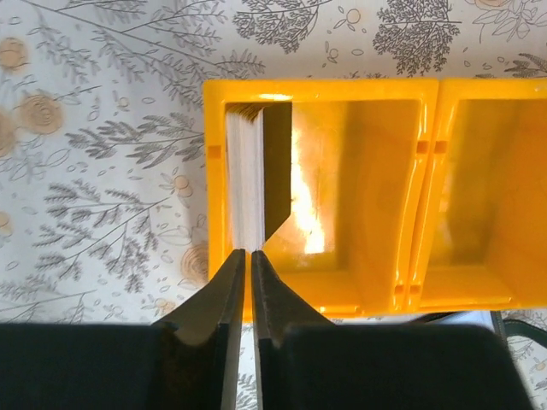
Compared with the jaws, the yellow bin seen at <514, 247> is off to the right.
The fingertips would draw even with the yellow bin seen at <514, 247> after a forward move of 3.1 inches.
